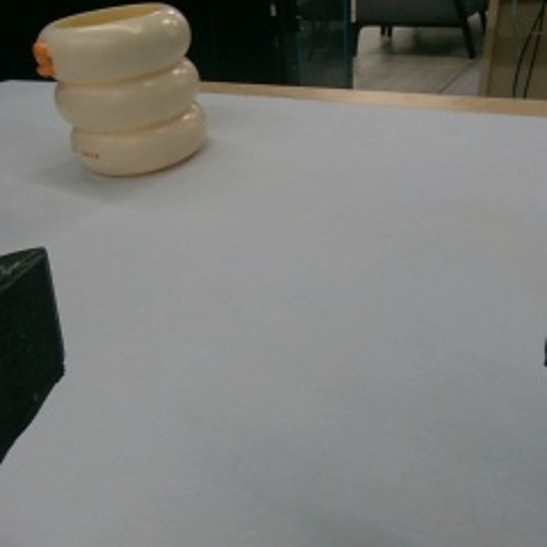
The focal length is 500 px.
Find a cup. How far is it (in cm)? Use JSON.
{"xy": [126, 87], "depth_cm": 32.1}
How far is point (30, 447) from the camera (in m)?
0.173
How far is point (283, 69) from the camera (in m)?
1.623
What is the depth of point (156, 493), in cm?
15.4
